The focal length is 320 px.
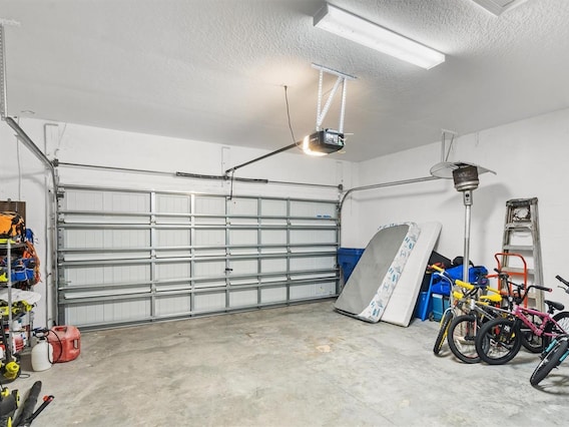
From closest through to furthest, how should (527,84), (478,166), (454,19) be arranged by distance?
(454,19) < (527,84) < (478,166)

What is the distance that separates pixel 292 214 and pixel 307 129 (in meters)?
1.92

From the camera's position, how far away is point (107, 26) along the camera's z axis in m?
2.32

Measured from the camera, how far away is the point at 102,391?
9.27 ft

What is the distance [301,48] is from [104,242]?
153 inches

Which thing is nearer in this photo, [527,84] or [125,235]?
[527,84]

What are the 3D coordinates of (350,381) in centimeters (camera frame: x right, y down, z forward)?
(60, 153, 292)

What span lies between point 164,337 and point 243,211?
7.77 feet

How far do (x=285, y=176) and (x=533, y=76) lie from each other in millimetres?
4049

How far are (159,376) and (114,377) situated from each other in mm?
413

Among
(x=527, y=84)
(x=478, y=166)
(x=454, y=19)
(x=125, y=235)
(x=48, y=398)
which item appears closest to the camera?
(x=454, y=19)

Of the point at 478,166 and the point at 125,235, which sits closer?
the point at 478,166

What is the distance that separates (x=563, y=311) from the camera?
350 cm

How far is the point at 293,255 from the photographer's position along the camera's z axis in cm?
615

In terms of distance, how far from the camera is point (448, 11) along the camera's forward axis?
204 centimetres

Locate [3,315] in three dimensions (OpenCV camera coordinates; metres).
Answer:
(-2.71, 0.98, 3.23)

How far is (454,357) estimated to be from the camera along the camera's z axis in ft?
11.2

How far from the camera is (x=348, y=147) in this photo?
581cm

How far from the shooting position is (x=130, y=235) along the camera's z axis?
4904mm

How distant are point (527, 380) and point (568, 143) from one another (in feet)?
9.21

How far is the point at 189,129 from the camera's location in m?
4.81

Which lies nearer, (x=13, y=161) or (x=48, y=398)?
(x=48, y=398)

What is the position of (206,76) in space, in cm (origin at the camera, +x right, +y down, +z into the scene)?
(-74, -130, 310)
